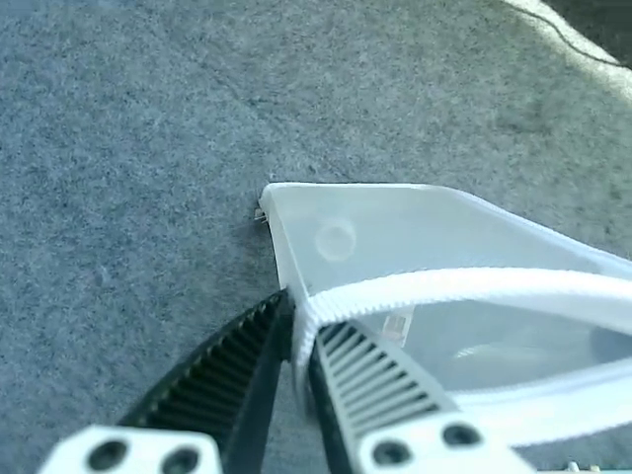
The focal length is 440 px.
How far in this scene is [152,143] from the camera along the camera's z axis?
0.306 meters

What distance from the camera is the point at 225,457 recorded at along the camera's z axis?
0.254 feet

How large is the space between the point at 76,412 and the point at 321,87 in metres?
0.264

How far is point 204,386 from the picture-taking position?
95mm

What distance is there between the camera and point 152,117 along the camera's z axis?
1.016ft

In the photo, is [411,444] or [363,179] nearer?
[411,444]

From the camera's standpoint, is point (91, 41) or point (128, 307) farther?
point (91, 41)

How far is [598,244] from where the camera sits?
30.1 cm

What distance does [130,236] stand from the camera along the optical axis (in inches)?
11.54

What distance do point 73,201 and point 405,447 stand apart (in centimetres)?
28.8

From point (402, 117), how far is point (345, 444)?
27.2 centimetres

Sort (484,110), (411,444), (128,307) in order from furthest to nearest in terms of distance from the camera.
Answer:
(484,110)
(128,307)
(411,444)

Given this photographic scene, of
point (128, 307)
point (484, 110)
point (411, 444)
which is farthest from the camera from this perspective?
point (484, 110)

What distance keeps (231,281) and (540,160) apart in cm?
22.8

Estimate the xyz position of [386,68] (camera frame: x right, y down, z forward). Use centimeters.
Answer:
(5.2, -12.2, 32.3)

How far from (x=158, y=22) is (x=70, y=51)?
2.56 inches

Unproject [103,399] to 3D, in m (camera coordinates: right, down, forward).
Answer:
(-0.128, 0.099, 0.273)

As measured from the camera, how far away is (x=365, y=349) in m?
0.104

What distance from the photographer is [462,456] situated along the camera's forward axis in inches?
2.80

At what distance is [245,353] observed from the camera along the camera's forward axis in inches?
4.21

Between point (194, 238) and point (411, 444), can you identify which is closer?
point (411, 444)

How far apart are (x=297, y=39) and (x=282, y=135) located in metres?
0.076

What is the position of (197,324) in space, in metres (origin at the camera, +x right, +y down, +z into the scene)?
(-0.074, 0.055, 0.284)
